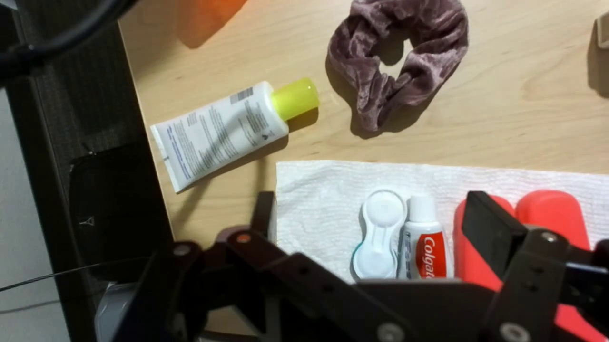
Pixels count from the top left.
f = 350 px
**Question:** Which is at a greater distance from the camera, the paper towel or the scrunchie?
**Answer:** The paper towel

**Question:** Let's figure out how wide the yellow-capped tube at pixel (223, 134) is. No need to be exact.
**Answer:** 4 cm

**Question:** Checking: how far is the scrunchie at pixel (433, 67) from the worktop at pixel (519, 118)? No need to be exact.
**Answer:** 7 cm

